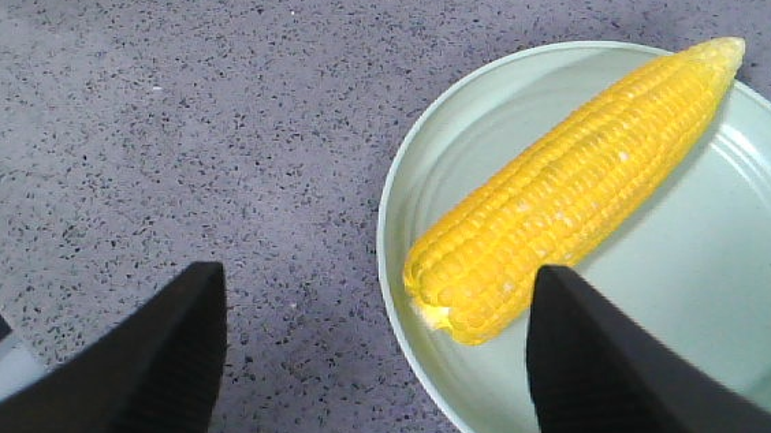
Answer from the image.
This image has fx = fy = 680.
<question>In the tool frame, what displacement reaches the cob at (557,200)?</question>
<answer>In the end effector's own frame, reaching the cob at (557,200) takes a move of 67 mm right, 42 mm down and 129 mm forward.</answer>
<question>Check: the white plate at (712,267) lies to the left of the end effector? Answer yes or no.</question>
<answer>No</answer>
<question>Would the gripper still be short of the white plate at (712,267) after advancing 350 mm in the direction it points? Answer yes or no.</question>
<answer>No</answer>
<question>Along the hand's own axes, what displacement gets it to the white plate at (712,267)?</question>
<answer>Measured from the fingertips in the end effector's frame, the white plate at (712,267) lies 141 mm right, 82 mm down and 147 mm forward.</answer>
